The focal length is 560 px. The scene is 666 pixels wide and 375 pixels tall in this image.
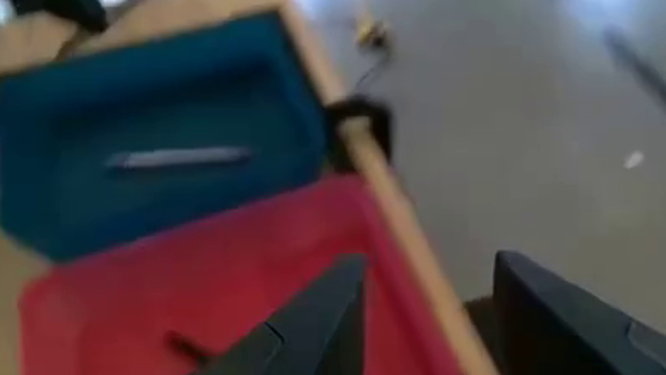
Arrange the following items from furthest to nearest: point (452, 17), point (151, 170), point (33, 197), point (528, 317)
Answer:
point (452, 17) > point (151, 170) > point (33, 197) > point (528, 317)

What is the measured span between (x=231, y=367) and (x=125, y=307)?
0.433 meters

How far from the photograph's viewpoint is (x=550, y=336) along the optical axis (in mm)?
76

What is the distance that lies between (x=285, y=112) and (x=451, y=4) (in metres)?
1.753

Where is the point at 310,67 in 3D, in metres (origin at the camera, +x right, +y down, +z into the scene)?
(-0.023, -0.134, 0.624)

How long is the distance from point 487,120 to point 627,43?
70.2 cm

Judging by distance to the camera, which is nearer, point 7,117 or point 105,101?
point 7,117

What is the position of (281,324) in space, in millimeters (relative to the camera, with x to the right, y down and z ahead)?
(-7, 18, 74)

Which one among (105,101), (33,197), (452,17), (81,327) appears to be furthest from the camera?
(452,17)

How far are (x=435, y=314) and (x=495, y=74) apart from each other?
1604 millimetres

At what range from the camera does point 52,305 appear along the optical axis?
1.357ft

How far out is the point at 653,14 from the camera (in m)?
2.054

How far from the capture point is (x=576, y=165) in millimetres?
1619

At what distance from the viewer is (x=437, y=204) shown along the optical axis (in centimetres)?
156.3

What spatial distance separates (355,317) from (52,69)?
0.540 meters

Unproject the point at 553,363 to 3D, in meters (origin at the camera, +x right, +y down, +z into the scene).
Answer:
(0.031, 0.025, 0.075)

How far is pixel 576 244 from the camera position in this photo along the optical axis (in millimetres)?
1457

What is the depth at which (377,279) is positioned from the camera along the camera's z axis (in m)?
0.457

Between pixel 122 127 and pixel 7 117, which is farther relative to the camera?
pixel 122 127

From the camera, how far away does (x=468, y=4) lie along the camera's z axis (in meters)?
2.125

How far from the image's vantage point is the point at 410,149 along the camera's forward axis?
1.698m

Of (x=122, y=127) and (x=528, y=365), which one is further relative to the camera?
(x=122, y=127)

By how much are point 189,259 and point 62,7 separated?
203 mm
